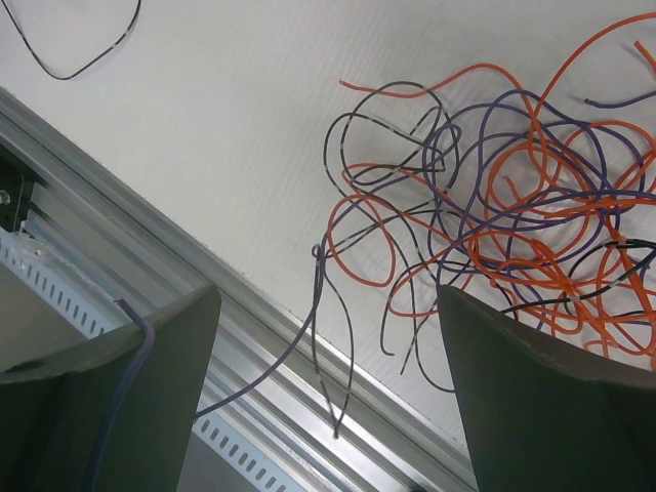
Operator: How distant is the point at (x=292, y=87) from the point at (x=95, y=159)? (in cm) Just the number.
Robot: 18.6
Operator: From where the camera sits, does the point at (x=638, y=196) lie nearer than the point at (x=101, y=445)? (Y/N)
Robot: N.
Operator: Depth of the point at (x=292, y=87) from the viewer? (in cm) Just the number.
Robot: 25.3
